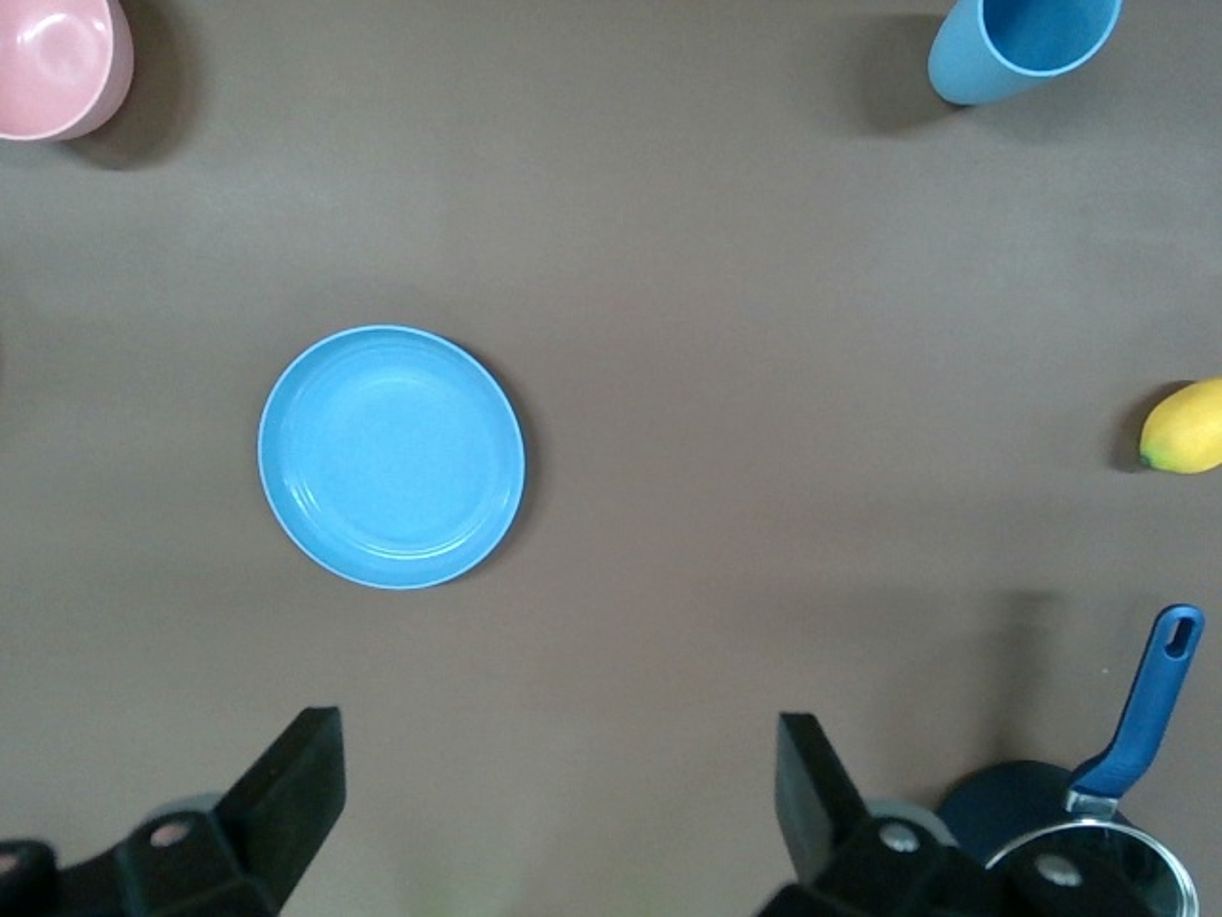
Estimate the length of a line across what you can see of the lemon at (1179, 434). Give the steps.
True span: about 6.0 cm
Edge pixels: (1179, 388), (1179, 472)
Apparent span = 472 - 388 = 84 px
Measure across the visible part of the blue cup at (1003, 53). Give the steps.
True span: about 10.0 cm
Edge pixels: (928, 53), (1095, 53)
Apparent span = 1095 - 928 = 167 px
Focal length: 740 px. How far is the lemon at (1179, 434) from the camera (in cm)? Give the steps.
Distance = focal length * true span / apparent span = 740 * 6.0 / 84 = 52.9 cm
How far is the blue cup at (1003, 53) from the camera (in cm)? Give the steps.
Distance = focal length * true span / apparent span = 740 * 10.0 / 167 = 44.3 cm
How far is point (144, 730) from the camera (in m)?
0.62
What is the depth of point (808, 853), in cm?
12.2
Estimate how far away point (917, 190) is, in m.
0.52
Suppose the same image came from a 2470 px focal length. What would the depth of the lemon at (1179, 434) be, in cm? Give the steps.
Distance = focal length * true span / apparent span = 2470 * 6.0 / 84 = 176.4 cm
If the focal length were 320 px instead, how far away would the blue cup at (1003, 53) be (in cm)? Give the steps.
Distance = focal length * true span / apparent span = 320 * 10.0 / 167 = 19.2 cm
